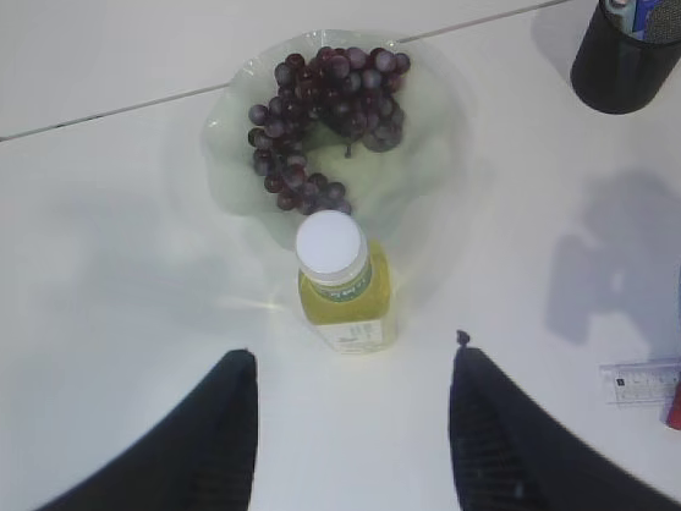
How far is point <347, 224> to point <478, 423>?
[A] 25 cm [B] 97 cm [C] 49 cm [D] 12 cm
Answer: A
Tell me how far into the scene point <680, 53> sits, measured from the camera.
[A] 48 cm [B] 85 cm [C] 28 cm [D] 149 cm
Answer: A
I want the one farther from the camera, point <14, 267> or point <347, 224>.
[A] point <347, 224> [B] point <14, 267>
Answer: B
What distance separates point <478, 423> from the camera?
[A] 19 cm [B] 10 cm
Answer: B
Report the depth value at point <472, 254>.
[A] 13 cm [B] 54 cm [C] 26 cm
Answer: B
Which one's further back, point <137, 146> or point <632, 72>?
[A] point <632, 72> [B] point <137, 146>
Answer: B
Please estimate how far point <632, 72> lies from point <472, 254>.
[A] 20 cm [B] 38 cm
Answer: A
